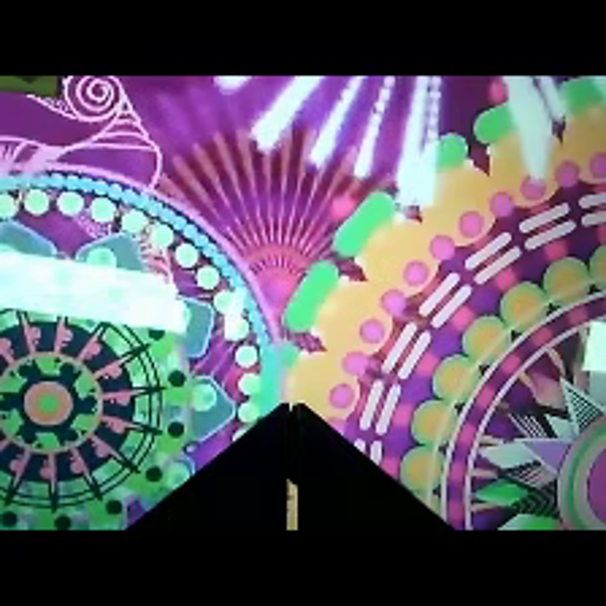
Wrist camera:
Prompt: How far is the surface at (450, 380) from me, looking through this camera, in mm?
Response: 473 mm.

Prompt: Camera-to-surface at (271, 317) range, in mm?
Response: 453 mm.

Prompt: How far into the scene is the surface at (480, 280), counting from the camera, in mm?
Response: 464 mm.

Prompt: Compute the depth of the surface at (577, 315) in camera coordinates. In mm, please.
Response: 475 mm.

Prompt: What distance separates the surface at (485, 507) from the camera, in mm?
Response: 492 mm.

